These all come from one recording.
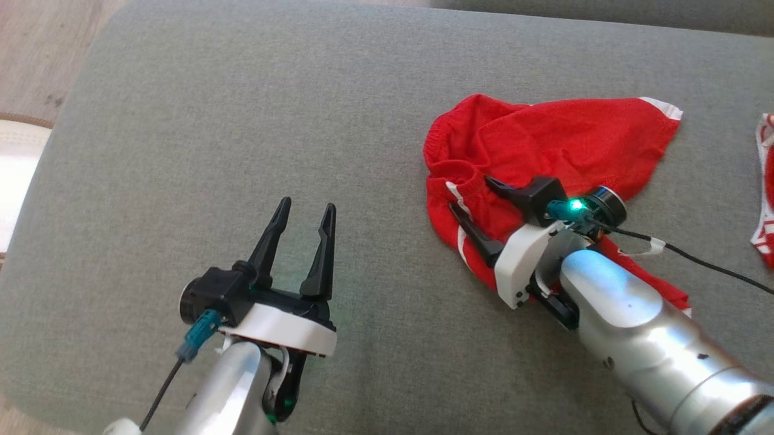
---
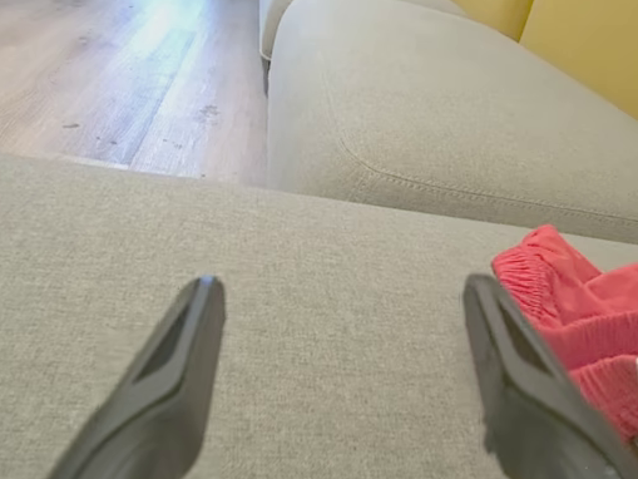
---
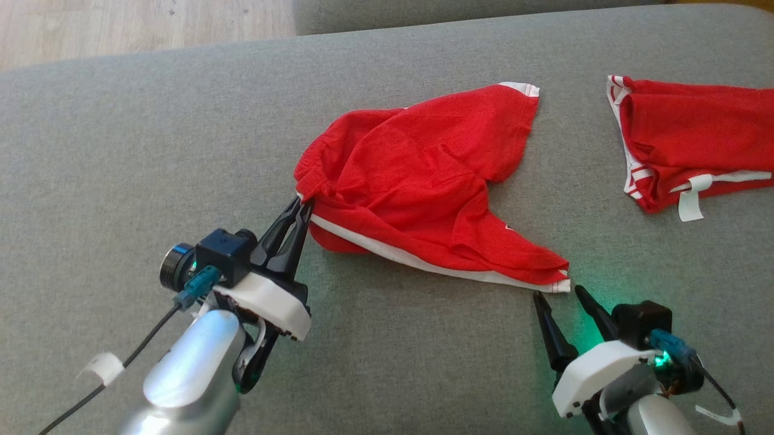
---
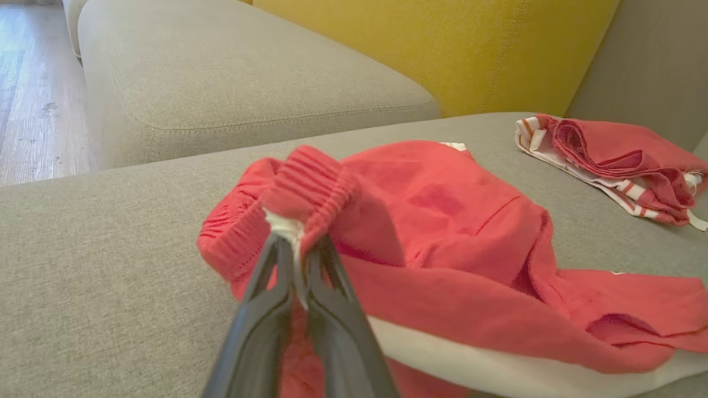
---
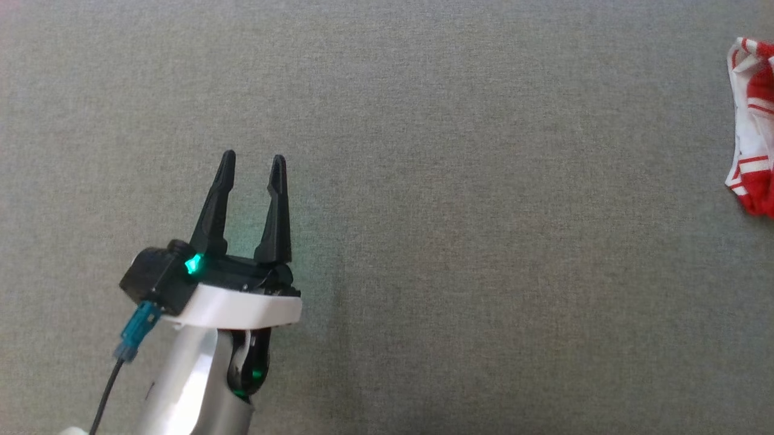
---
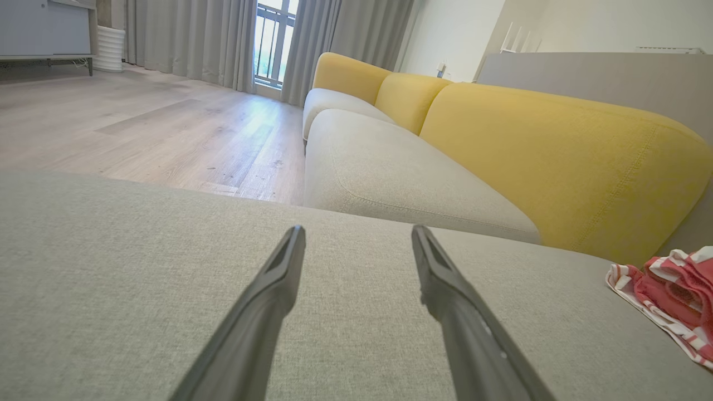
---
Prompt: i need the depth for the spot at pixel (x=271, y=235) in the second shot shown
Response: 337 millimetres.

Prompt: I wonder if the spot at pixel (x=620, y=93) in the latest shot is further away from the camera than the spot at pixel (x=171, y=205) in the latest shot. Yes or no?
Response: Yes.

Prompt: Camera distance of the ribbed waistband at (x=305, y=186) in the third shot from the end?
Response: 98 millimetres.

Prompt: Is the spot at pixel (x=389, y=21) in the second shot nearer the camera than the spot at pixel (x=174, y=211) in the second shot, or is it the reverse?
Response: The spot at pixel (x=174, y=211) in the second shot.

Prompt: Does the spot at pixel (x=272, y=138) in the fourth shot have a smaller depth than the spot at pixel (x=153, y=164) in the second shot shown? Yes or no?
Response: Yes.

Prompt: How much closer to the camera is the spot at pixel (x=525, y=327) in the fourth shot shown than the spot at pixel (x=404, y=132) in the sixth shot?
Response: 1184 millimetres.

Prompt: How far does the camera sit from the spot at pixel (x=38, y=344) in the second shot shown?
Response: 225 millimetres.

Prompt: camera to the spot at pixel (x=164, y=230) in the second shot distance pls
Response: 319 millimetres.

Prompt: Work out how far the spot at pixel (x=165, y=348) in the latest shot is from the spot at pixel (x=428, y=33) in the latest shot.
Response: 3027 millimetres.

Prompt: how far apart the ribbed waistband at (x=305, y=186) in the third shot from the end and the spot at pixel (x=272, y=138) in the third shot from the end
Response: 447 millimetres.

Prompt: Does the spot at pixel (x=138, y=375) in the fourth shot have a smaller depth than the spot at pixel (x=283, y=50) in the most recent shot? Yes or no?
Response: Yes.

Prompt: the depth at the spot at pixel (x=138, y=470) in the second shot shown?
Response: 71 millimetres.

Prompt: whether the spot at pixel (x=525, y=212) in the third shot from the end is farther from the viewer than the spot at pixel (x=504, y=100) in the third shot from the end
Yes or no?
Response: No.

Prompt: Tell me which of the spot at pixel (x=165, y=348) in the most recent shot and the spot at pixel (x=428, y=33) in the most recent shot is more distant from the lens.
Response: The spot at pixel (x=428, y=33) in the most recent shot.

